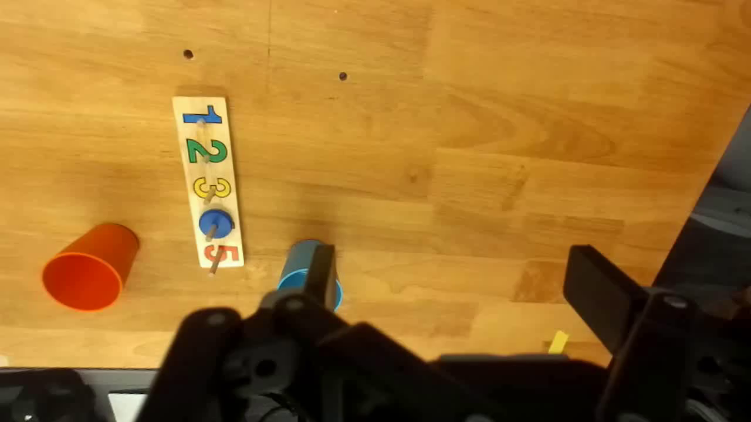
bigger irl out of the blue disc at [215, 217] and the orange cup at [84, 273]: the orange cup
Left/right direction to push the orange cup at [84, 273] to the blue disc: right.
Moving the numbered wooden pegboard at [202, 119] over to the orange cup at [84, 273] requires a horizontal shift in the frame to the left.
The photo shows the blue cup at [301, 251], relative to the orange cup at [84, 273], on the right.
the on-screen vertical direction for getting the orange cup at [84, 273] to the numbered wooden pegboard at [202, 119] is up
